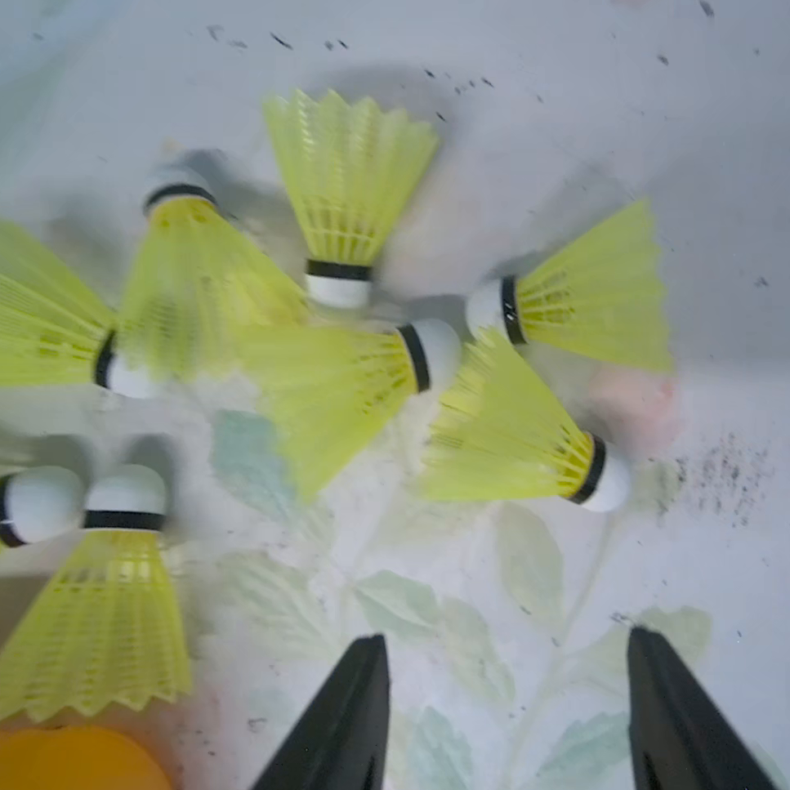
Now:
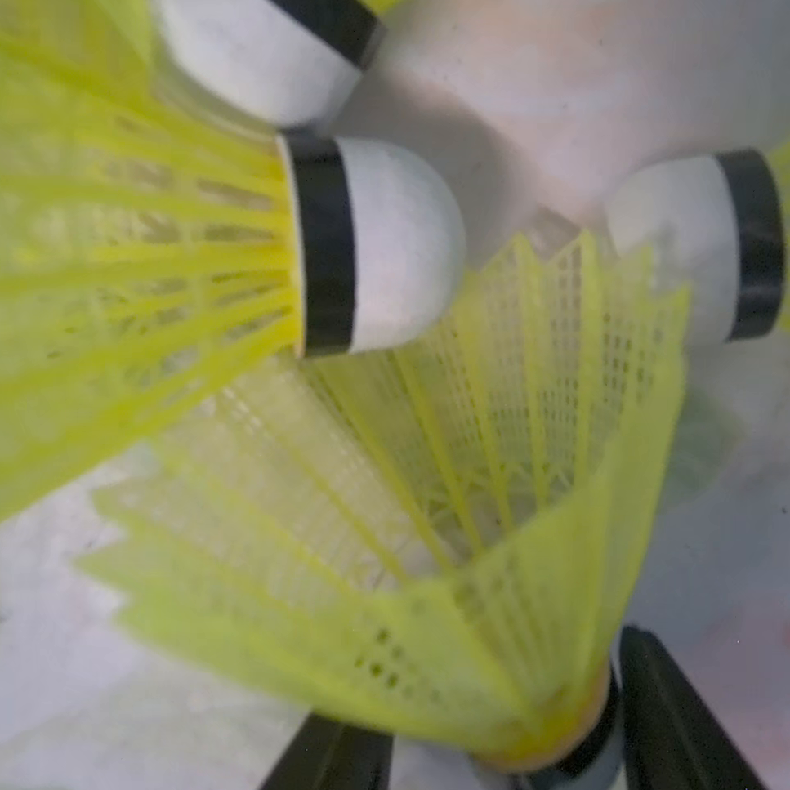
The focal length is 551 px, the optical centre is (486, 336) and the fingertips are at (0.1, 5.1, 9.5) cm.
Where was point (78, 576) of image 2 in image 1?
[349, 485]
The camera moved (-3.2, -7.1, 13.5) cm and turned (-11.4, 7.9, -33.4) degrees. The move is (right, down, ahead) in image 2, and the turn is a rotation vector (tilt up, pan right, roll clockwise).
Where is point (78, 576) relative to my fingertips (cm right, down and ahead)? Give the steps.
In image 1: (349, 485)
Lens distortion: small
With the camera's turn undone = (349, 485) rotated by (11.4, -7.9, 33.4) degrees = (241, 258)
Disparity in y = 258 − 576 = -318 px
Pixels from centre = 258 − 336 = -78 px
Depth = (focal length × move down − pixels from centre × move ahead) / disparity = (551 × (-7.1) − (-78) × 13.5) / (-318) = (-3912.1 − (-1053)) / (-318) = -2859.1 / (-318) = 9.0 cm
Right of the camera ≈ -6.7 cm
Down from the camera ≈ 3.7 cm
Offset = (right, down, depth) − fingertips = (-6.7, 3.7, 9.0) − (0.1, 5.1, 9.5) = (-6.8, -1.4, -0.5) cm
Between the fingers? no
